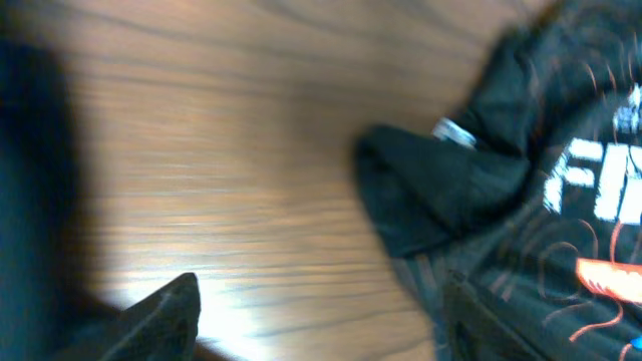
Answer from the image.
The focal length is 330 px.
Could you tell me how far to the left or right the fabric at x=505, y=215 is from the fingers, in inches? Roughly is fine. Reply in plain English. To be in line with the fabric at x=505, y=215, the fingertips should slide 5 in right.
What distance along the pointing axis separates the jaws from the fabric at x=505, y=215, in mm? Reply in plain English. The remaining forward travel before the fingers are even with the fabric at x=505, y=215 is 118 mm.
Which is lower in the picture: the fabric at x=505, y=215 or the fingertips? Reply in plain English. In the picture, the fingertips appear lower than the fabric at x=505, y=215.
